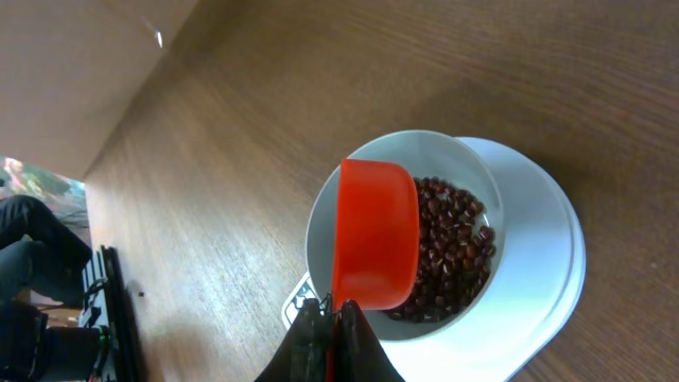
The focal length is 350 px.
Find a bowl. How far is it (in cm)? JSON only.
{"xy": [432, 154], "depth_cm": 21.1}
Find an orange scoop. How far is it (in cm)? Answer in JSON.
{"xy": [378, 223], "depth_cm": 10.6}
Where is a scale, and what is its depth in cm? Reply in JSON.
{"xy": [480, 349], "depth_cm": 18.9}
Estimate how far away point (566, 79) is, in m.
0.248
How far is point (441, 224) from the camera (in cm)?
21.1
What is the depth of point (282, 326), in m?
0.320
